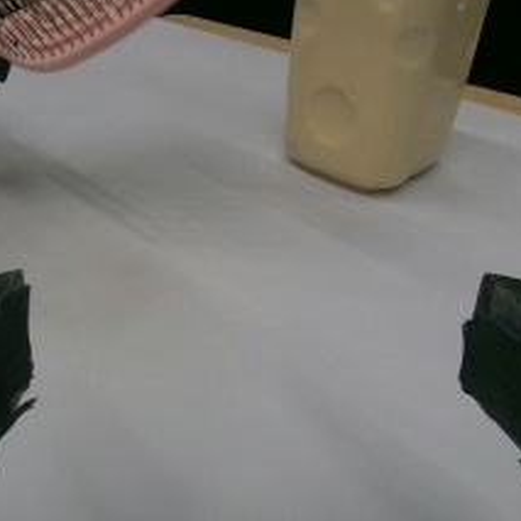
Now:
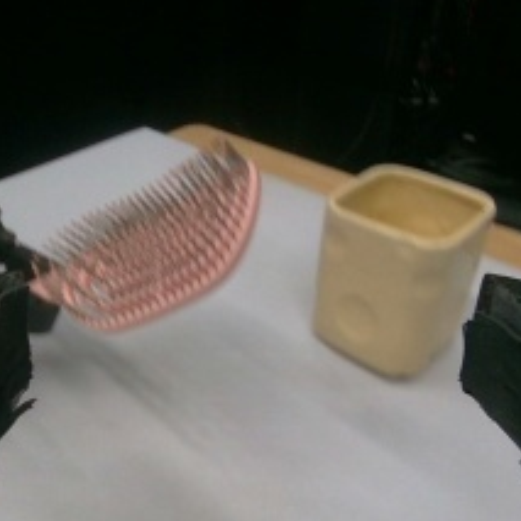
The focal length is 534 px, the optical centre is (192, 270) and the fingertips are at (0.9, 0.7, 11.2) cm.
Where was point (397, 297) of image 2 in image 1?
[377, 72]
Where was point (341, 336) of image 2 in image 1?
[314, 145]
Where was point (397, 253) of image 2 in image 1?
[376, 6]
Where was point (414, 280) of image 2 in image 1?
[398, 40]
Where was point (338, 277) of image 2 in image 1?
[310, 67]
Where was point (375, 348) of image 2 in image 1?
[352, 155]
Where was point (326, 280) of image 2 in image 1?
[298, 74]
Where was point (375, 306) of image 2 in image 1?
[352, 95]
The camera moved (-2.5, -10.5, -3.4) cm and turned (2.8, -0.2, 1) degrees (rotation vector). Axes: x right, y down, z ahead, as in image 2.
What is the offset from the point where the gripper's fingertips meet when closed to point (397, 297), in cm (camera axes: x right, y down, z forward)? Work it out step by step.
Match in image 1: (377, 72)
Lens distortion: small
Without the rotation = (377, 72) rotated by (-2.8, 0.2, -1) degrees = (373, 98)
Parallax in y = 98 - 297 = -199 px
Pixels from centre = 98 - 270 = -172 px
Depth = (focal length · move down - pixels from centre · move ahead) / parallax = (534 · (-10.5) - (-172) · (-3.4)) / (-199) = (-5607 - 584.8) / (-199) = -6191.8 / (-199) = 31.1 cm
Right of the camera = (x - centre x) · depth / focal length = (397 - 192) · 31.1 / 534 = 11.9 cm
Down from the camera = (y - centre y) · depth / focal length = (297 - 270) · 31.1 / 534 = 1.6 cm
Offset = (right, down, depth) - fingertips = (11.9, 1.6, 31.1) - (0.9, 0.7, 11.2) = (11.0, 0.9, 19.9) cm
Between the fingers? no
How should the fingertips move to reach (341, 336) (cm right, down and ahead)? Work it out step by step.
Match in image 1: (314, 145)
Lens distortion: small
Without the rotation = (314, 145) rotated by (-2.8, 0.2, -1) degrees = (313, 170)
Parallax in y = 170 - 336 = -166 px
Pixels from centre = 170 - 270 = -100 px
Depth = (focal length · move down - pixels from centre · move ahead) / parallax = (534 · (-10.5) - (-100) · (-3.4)) / (-166) = (-5607 - 340) / (-166) = -5947 / (-166) = 35.8 cm
Right of the camera = (x - centre x) · depth / focal length = (341 - 192) · 35.8 / 534 = 10.0 cm
Down from the camera = (y - centre y) · depth / focal length = (336 - 270) · 35.8 / 534 = 4.4 cm
Offset = (right, down, depth) - fingertips = (10.0, 4.4, 35.8) - (0.9, 0.7, 11.2) = (9.1, 3.7, 24.6) cm
Between the fingers? no
